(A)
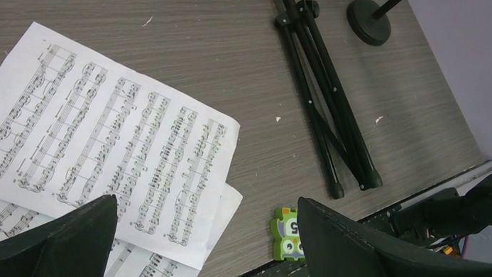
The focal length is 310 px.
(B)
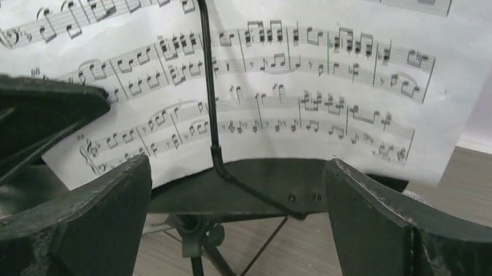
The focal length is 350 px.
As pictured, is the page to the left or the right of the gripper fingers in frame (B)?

right

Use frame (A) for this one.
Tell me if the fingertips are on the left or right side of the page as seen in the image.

right

